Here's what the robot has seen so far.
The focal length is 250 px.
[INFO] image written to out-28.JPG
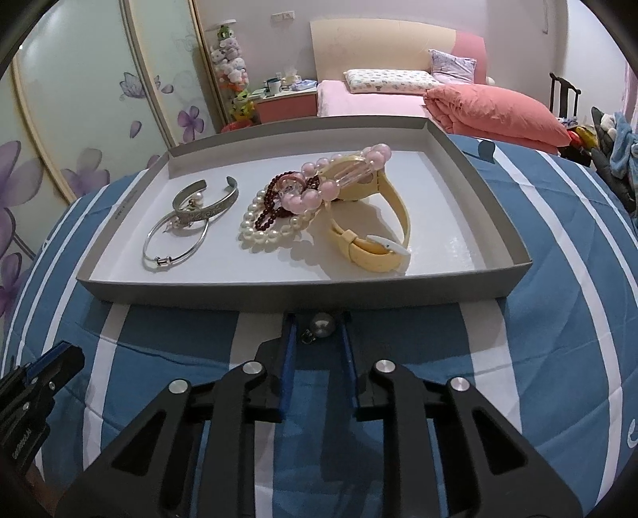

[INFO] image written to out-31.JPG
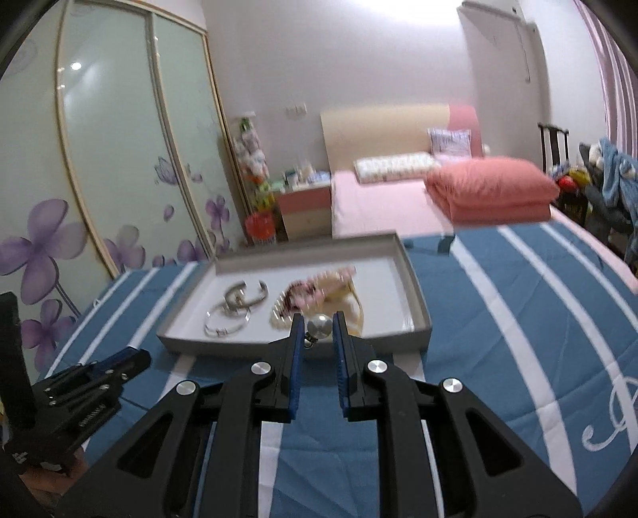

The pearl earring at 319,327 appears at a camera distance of 124 mm.
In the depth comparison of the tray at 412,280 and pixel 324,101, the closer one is the tray at 412,280.
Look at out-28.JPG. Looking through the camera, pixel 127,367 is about 119 mm away.
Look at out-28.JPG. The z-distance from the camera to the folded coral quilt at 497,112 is 679 mm.
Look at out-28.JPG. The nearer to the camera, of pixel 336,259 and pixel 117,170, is pixel 336,259.
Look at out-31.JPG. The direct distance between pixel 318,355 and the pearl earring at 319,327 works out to 128 mm.
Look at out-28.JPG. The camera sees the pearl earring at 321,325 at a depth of 119 mm.
